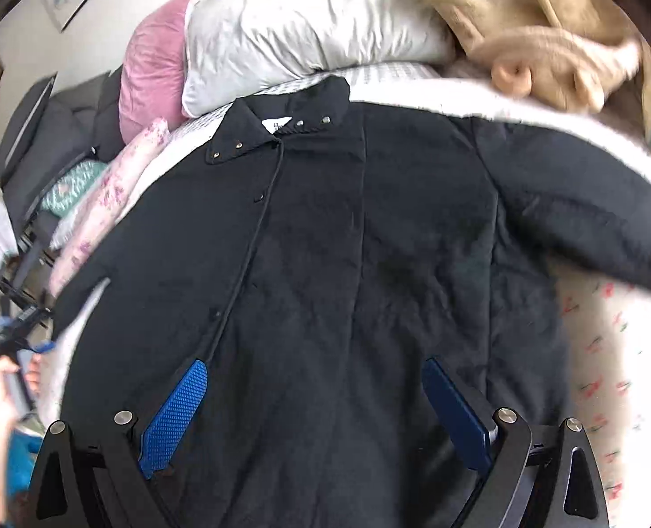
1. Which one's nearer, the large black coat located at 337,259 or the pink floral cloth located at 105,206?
the large black coat
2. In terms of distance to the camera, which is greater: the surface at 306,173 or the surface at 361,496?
the surface at 306,173
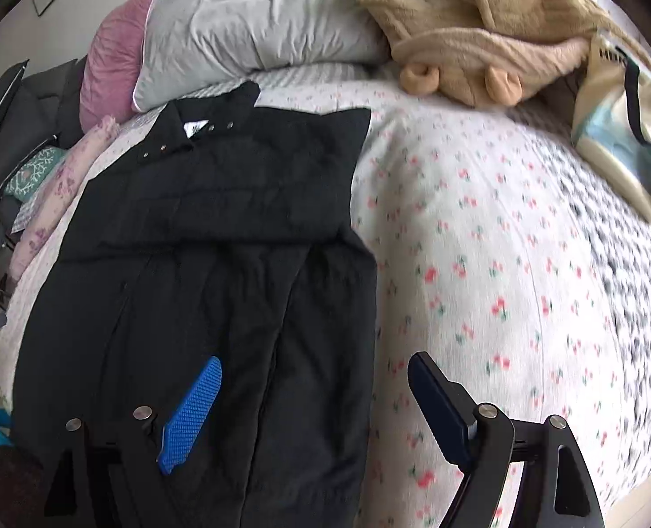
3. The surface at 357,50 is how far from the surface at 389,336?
roughly 67.9 cm
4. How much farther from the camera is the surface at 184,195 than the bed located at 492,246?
roughly 11.2 cm
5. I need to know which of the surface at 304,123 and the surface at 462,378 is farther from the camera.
the surface at 304,123
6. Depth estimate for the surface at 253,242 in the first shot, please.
roughly 26.7 cm
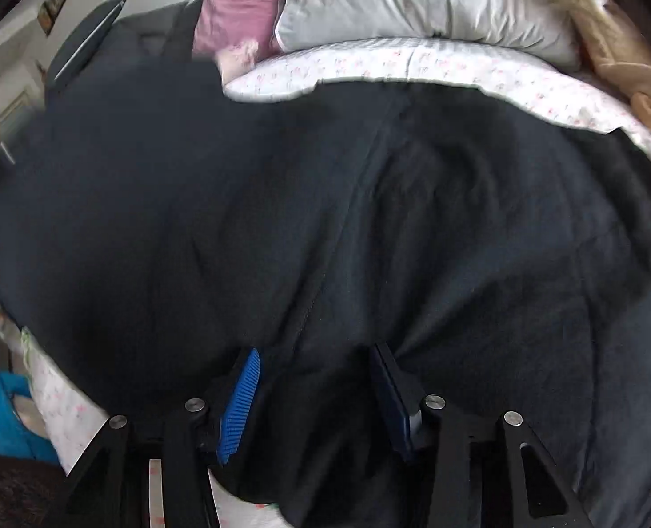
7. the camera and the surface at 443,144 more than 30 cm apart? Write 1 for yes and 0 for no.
0
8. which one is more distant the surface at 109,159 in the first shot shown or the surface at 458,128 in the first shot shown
the surface at 109,159 in the first shot shown
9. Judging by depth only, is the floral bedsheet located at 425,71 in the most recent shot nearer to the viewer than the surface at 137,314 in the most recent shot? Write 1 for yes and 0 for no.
0
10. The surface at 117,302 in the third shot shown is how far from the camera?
roughly 11.4 cm
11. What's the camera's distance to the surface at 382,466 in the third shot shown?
roughly 7.4 cm
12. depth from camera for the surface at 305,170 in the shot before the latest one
roughly 29.2 cm
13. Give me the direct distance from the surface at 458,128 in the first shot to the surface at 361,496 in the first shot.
roughly 35.4 cm
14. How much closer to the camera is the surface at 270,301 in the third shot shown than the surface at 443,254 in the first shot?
8.6 cm
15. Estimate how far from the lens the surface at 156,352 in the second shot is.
roughly 20.5 cm
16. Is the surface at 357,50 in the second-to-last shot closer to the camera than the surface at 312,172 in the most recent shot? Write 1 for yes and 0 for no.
0
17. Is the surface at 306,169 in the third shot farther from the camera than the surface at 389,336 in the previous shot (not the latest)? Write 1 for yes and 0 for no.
0
